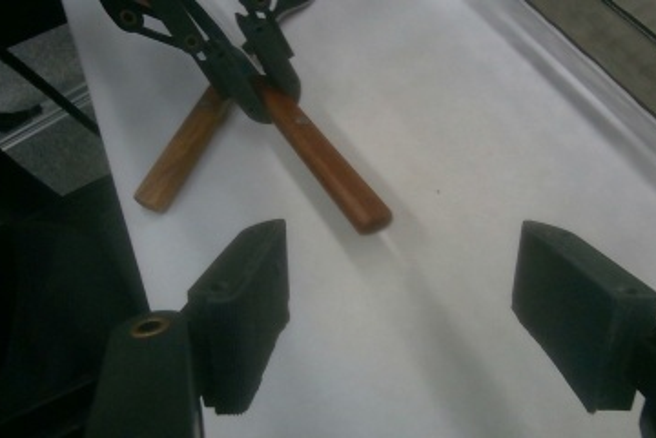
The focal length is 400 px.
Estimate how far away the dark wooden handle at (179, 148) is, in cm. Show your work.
Real span ≈ 1.7 cm
Endpoints: (169, 141), (198, 160)
Span in pixels = √((198 - 169)² + (160 - 141)²) = 35 px
Depth = focal length · real span / span in pixels = 400 · 1.7 / 35 = 19.4 cm
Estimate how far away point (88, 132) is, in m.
1.099
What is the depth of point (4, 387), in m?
0.193
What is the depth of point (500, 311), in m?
0.159
